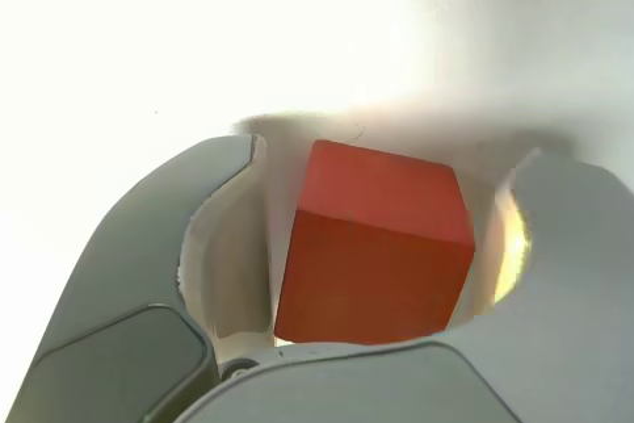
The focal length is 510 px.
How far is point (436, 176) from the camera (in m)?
0.13
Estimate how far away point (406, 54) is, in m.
0.13
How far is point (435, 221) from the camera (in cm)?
11.6
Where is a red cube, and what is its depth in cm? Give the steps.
Pixel: (382, 241)
Edges: (292, 237), (467, 272)
Size in the image = √((467 - 292)² + (272 - 237)²) = 178 px
Actual size ≈ 3.9 cm
Distance = focal length · actual size / size in the image = 510 · 3.9 / 178 = 11.2 cm
